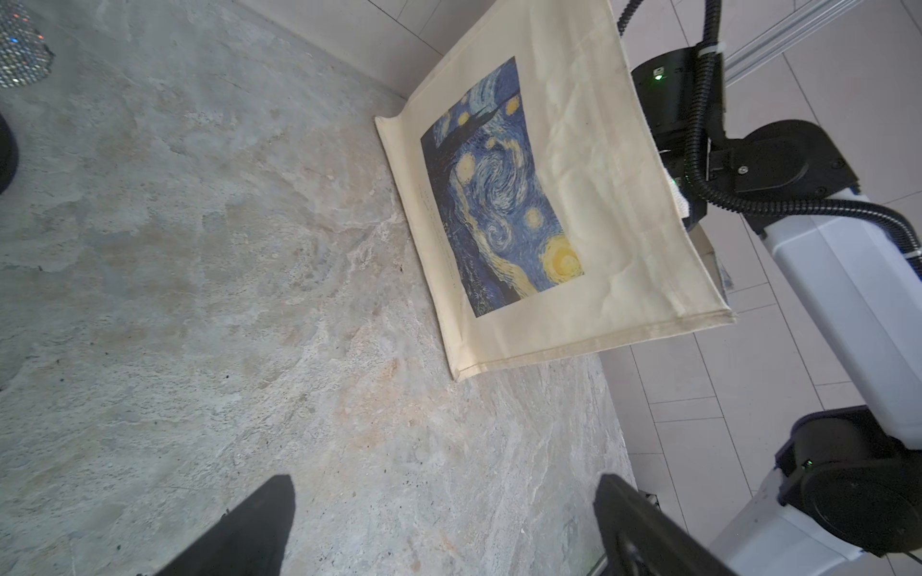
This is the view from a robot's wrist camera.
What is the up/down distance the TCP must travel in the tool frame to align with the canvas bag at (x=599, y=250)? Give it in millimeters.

3 millimetres up in the tool frame.

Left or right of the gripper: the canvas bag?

Going by the photo, right.

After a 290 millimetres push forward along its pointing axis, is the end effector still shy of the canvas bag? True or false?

False

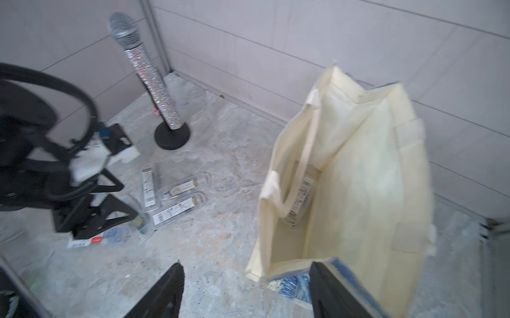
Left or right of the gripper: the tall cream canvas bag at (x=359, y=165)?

Going by the photo, right.

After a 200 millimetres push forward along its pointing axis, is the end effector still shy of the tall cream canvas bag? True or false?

True

